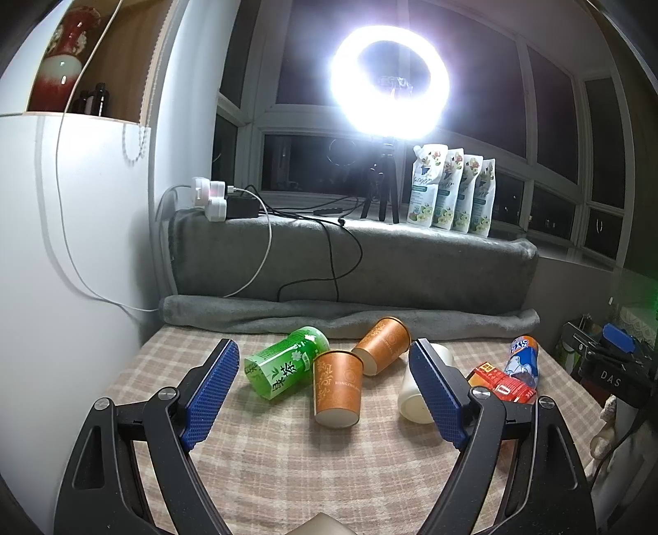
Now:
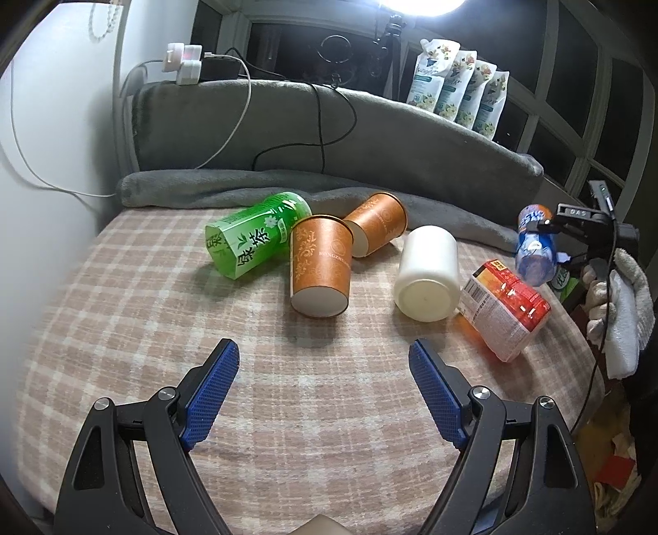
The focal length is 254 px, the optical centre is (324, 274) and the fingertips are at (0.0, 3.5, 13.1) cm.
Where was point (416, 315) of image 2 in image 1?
[418, 419]
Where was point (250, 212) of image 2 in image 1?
[279, 347]
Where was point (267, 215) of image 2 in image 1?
[293, 350]
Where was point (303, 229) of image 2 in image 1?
[322, 362]
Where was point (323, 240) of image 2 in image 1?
[338, 371]
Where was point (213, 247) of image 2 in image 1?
[250, 372]
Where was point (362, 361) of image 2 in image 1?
[371, 459]
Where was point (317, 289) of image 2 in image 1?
[334, 410]
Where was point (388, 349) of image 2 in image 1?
[393, 448]
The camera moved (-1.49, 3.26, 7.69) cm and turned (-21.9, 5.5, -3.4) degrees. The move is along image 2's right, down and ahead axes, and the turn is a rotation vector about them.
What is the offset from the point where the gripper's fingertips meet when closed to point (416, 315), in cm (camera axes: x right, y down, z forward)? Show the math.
Same point in image 1: (418, 419)
Lens distortion: too large to triangulate
Depth by eye ≈ 25.4 cm
Right of the camera ≈ 9.8 cm
Down from the camera ≈ 4.3 cm
From the fingertips = (right, down, depth) - fingertips = (9.8, 4.3, 25.4) - (0.0, 3.5, 13.1) = (9.8, 0.8, 12.3) cm
Between the fingers? no
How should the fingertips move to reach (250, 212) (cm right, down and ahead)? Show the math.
Same point in image 1: (279, 347)
Lens distortion: too large to triangulate
Depth by eye ≈ 25.6 cm
Right of the camera ≈ -7.8 cm
Down from the camera ≈ -6.6 cm
From the fingertips = (right, down, depth) - fingertips = (-7.8, -6.6, 25.6) - (0.0, 3.5, 13.1) = (-7.8, -10.1, 12.5) cm
Between the fingers? no
